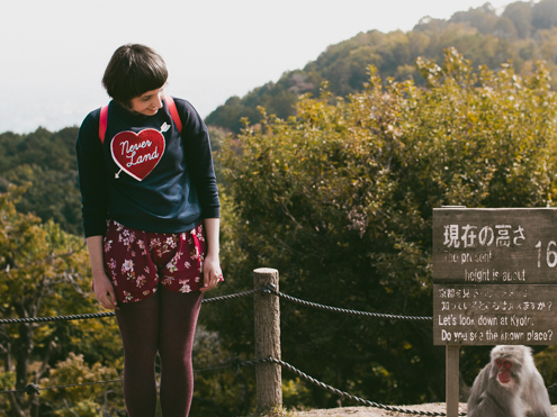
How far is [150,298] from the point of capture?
3035 millimetres

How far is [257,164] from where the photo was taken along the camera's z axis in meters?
12.1

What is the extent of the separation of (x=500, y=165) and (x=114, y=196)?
8.38 metres

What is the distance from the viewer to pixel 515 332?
344 cm

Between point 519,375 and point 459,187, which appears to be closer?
point 519,375

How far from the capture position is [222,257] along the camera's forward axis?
13.2 metres

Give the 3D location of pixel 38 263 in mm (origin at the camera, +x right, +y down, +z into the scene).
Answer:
(-5615, 1299, 16740)

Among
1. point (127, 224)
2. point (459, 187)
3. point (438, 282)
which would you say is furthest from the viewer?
point (459, 187)

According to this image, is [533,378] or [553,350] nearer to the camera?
[533,378]

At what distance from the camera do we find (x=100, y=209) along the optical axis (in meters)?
3.00

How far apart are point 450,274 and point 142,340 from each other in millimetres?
1552

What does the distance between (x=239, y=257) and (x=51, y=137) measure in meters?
33.2

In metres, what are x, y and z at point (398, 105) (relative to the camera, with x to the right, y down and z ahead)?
(2.06, -1.77, 11.43)

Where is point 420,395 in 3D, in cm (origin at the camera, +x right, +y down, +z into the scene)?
(293, 385, 1382)

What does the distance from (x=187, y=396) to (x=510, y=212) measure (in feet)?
5.99

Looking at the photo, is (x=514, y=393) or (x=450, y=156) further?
(x=450, y=156)

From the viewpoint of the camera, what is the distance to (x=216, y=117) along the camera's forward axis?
1815 inches

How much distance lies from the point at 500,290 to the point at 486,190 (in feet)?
21.8

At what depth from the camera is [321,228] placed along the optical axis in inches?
459

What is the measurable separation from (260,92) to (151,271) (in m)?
49.1

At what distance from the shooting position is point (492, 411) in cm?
362

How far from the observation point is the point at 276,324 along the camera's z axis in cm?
417

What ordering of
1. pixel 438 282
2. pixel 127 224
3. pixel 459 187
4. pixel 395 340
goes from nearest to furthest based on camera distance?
pixel 127 224 → pixel 438 282 → pixel 459 187 → pixel 395 340
